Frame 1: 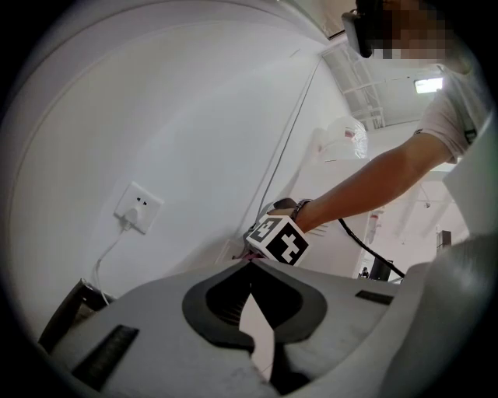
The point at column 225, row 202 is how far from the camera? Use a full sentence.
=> As far as I can tell, the point at column 225, row 202 is 32.1 centimetres from the camera.
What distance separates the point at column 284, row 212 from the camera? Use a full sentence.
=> In this image, the depth of the point at column 284, row 212 is roughly 23.0 centimetres.
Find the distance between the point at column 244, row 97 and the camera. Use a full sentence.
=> The range from the camera to the point at column 244, row 97 is 33.4 centimetres.
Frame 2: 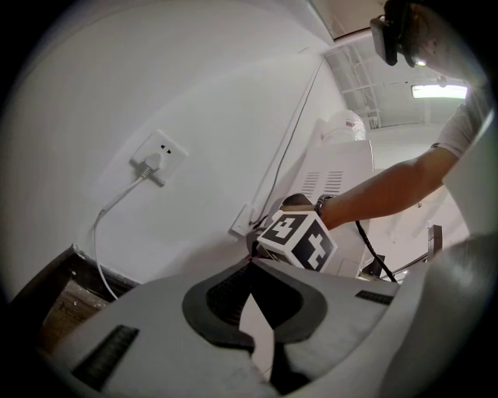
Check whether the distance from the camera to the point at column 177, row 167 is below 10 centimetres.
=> No.
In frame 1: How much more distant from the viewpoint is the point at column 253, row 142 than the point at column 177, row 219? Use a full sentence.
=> Subtracting the depth of the point at column 177, row 219 from that of the point at column 253, row 142 gives 10.9 centimetres.
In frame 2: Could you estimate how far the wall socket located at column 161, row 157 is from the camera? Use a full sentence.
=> The wall socket located at column 161, row 157 sits 19.4 centimetres from the camera.
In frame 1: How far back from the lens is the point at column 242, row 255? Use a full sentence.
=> The point at column 242, row 255 sits 34.8 centimetres from the camera.
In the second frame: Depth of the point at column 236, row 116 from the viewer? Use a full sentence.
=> As far as I can tell, the point at column 236, row 116 is 29.2 centimetres from the camera.
